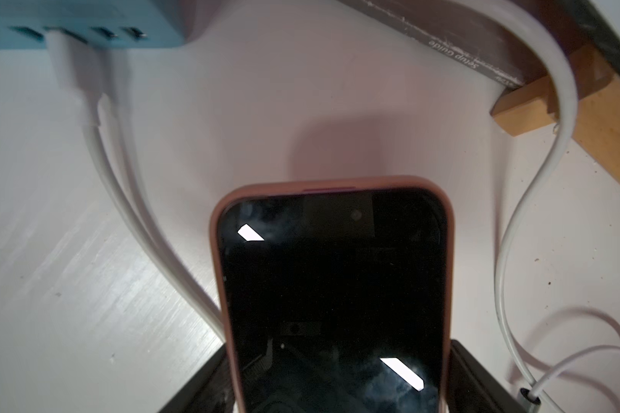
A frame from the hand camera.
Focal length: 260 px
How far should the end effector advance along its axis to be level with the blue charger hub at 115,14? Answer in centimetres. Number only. 3.6
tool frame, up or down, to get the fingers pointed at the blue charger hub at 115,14 up
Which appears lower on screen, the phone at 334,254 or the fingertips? The fingertips.
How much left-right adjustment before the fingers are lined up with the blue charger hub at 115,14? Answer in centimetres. left 7.1
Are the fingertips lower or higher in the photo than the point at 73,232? Lower.
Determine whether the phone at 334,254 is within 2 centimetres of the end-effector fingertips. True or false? False.
